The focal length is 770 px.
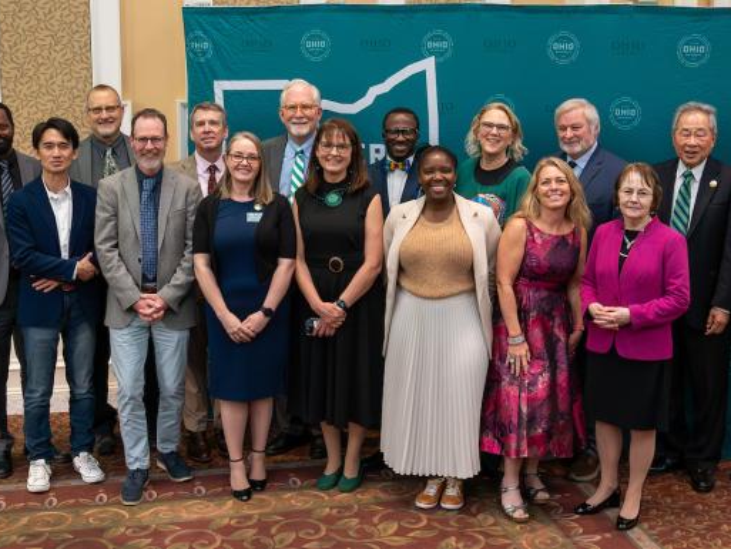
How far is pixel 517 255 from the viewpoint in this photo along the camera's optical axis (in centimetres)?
303

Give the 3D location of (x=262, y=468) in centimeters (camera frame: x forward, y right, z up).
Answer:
(346, -46, -86)

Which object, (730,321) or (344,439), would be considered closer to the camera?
(730,321)

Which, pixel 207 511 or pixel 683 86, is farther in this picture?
pixel 683 86

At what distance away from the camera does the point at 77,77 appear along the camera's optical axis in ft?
15.0

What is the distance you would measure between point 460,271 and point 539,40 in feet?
5.44

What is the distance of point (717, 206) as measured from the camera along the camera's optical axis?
3248mm

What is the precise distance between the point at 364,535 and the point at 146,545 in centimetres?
82

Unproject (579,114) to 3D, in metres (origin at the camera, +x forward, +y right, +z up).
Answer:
(3.42, 0.96, 0.72)

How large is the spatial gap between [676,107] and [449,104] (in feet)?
3.96

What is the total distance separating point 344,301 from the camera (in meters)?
3.22

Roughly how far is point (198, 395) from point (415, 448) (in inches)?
48.8

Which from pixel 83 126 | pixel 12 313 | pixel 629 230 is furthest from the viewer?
pixel 83 126

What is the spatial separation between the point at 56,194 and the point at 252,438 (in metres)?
1.36

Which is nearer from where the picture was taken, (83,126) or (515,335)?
(515,335)

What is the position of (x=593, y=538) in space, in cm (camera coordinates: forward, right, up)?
(295, 88, -102)

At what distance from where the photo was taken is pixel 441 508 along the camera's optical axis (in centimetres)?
322

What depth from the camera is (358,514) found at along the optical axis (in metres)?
3.18

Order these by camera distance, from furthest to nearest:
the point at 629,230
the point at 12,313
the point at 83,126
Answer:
the point at 83,126 → the point at 12,313 → the point at 629,230

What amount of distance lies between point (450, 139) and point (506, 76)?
441 millimetres

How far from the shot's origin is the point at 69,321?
11.4 ft

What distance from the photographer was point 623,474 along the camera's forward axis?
3601 millimetres

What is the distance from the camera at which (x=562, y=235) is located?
3.06m
